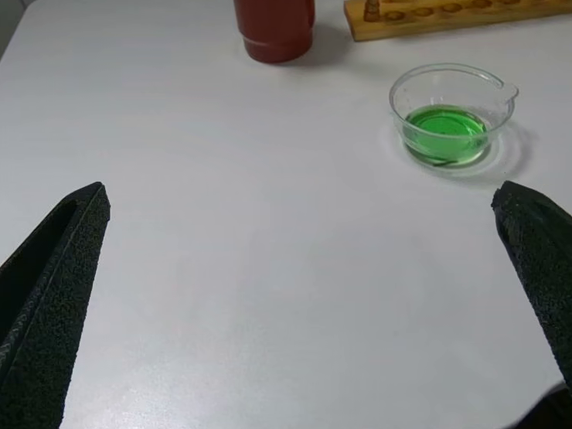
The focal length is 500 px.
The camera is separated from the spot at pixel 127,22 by 22in.
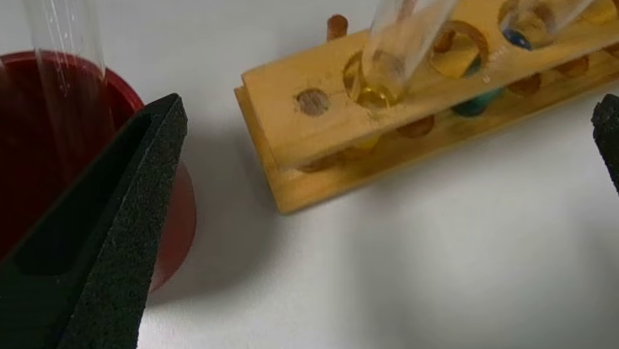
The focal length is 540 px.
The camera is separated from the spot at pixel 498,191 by 10in.
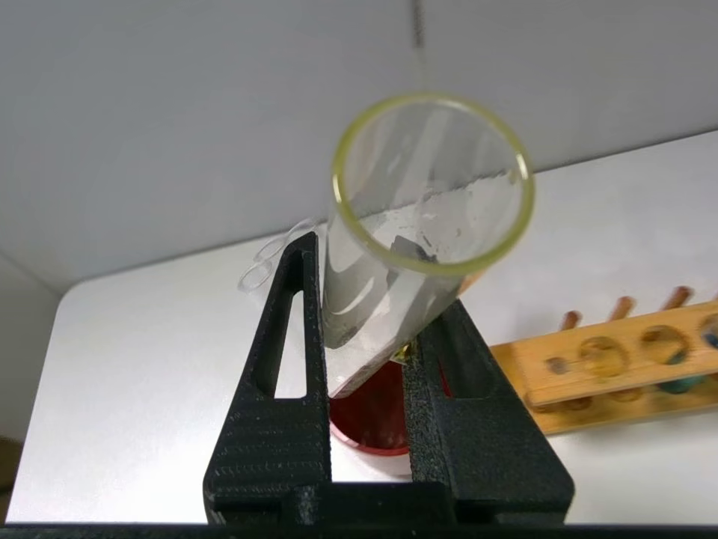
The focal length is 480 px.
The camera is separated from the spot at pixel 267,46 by 12in.
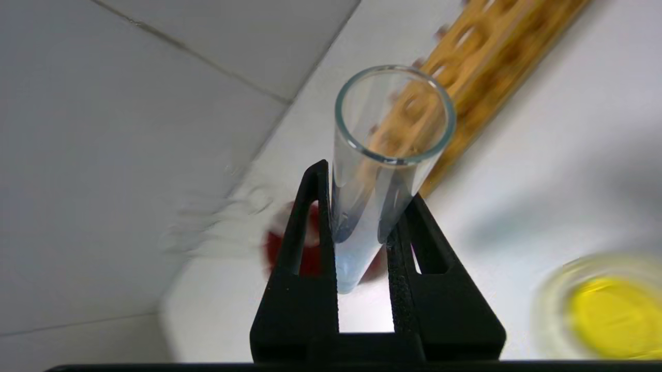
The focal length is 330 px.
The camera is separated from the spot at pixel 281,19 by 14in.
